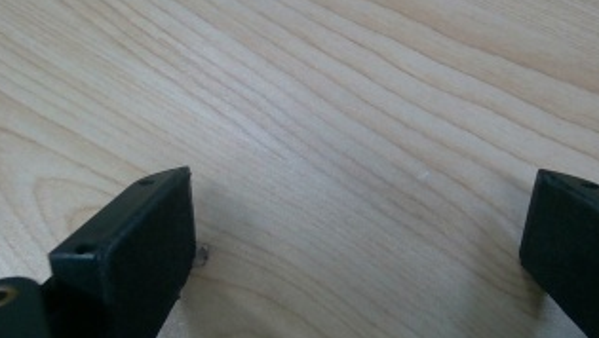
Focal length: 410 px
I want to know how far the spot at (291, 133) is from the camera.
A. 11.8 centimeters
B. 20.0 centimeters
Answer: A. 11.8 centimeters
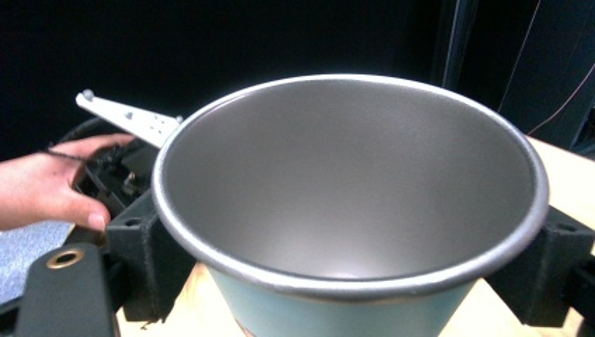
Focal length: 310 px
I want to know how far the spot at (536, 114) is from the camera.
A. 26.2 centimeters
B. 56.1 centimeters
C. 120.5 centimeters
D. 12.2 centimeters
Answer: C. 120.5 centimeters
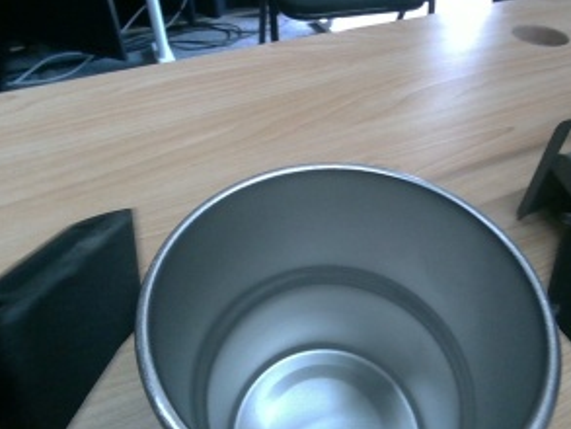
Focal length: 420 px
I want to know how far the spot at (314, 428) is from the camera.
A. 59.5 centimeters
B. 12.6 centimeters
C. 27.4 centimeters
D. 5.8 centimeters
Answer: B. 12.6 centimeters
